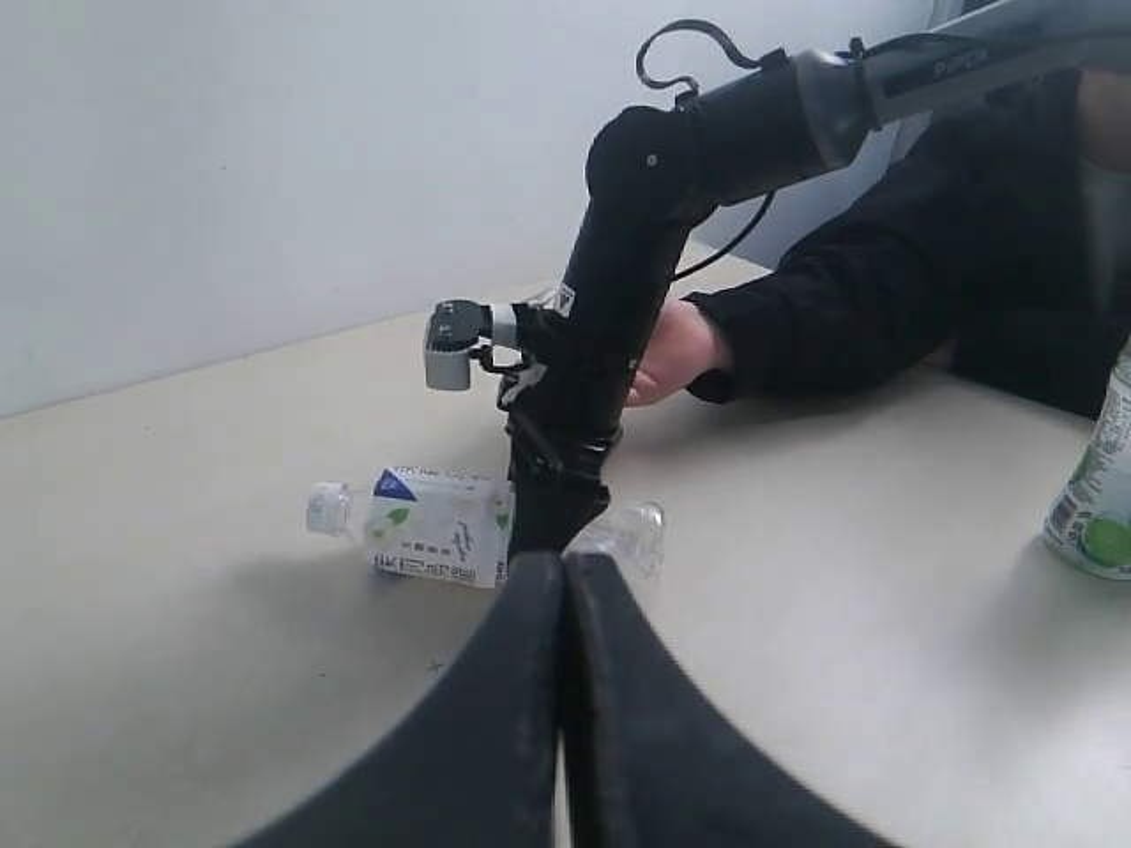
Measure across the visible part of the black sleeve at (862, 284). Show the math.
Physical size ~ 15.1 cm
Edges: (822, 226), (916, 361)
Apparent size = sqrt((916 - 822)**2 + (361 - 226)**2) = 165 px
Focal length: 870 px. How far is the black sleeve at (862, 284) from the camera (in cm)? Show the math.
Depth = focal length * physical size / apparent size = 870 * 15.1 / 165 = 79.6 cm
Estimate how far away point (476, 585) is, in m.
0.50
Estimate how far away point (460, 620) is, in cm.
48.9
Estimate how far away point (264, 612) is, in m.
0.48
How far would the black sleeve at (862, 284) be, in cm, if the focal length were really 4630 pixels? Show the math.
Depth = focal length * physical size / apparent size = 4630 * 15.1 / 165 = 423.7 cm
